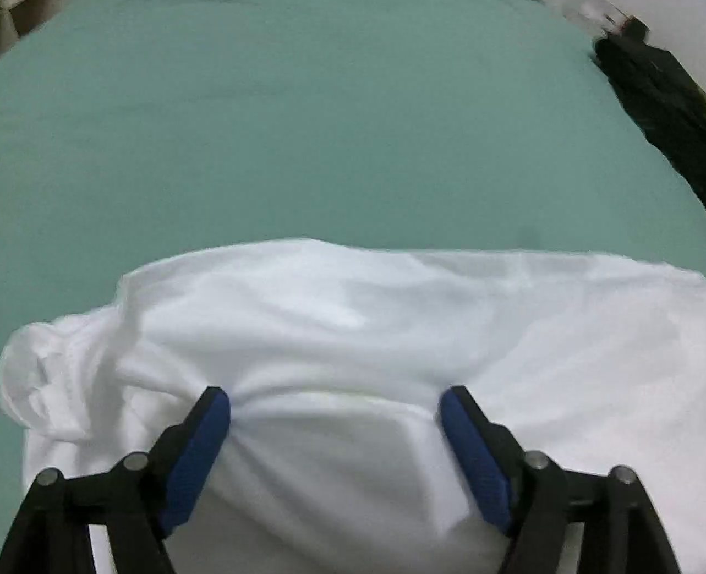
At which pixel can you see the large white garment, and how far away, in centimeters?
column 393, row 324, 13 centimetres
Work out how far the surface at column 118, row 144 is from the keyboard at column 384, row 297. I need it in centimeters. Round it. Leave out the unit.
Not visible.
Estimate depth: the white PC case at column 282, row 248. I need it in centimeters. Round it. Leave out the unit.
White PC case not visible.
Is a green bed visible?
Yes.
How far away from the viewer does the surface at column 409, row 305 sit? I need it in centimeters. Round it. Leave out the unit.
14
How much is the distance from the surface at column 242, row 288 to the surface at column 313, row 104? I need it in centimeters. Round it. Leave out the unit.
15
